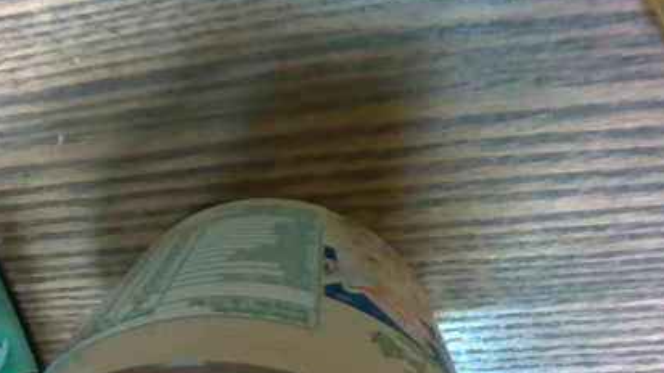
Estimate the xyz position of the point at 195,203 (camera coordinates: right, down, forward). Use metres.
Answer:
(-0.029, 0.004, 0.107)

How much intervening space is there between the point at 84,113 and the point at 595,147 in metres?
0.101

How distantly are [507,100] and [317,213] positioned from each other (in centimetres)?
4.2

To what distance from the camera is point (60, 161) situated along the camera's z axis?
0.104 m

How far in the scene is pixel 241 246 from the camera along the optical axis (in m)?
0.089

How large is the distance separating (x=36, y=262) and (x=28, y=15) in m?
0.053

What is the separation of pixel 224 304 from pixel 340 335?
16 mm

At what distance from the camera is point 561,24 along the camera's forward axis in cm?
10.0

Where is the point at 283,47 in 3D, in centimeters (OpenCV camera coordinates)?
(-0.9, -2.6, 10.0)

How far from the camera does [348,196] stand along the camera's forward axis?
108 millimetres

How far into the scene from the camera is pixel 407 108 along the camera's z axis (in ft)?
0.339

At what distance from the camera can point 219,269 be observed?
81 mm

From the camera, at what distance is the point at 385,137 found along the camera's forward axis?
105mm

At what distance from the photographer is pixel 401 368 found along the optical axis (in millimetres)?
70

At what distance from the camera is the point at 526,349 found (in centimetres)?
11.8

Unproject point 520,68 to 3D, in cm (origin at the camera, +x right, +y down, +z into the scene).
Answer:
(3.4, -2.2, 10.2)

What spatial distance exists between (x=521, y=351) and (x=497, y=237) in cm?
2.8
